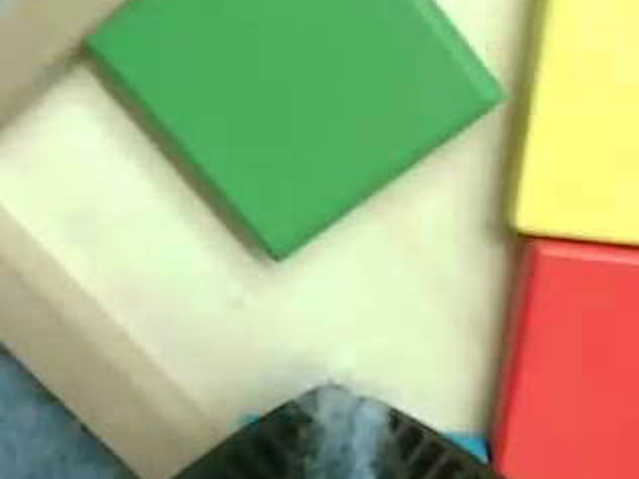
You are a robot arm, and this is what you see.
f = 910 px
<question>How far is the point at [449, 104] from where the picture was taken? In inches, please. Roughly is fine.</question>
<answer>Approx. 4 in</answer>
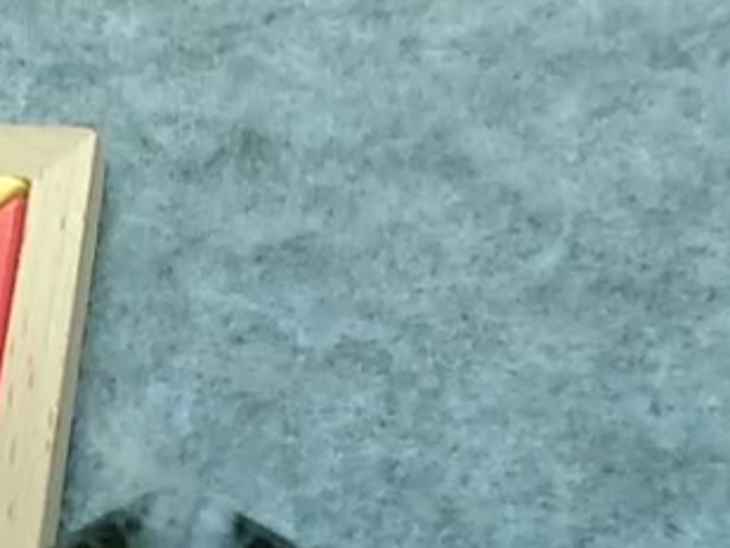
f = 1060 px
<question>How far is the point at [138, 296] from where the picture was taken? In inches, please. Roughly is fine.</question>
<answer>Approx. 6 in</answer>
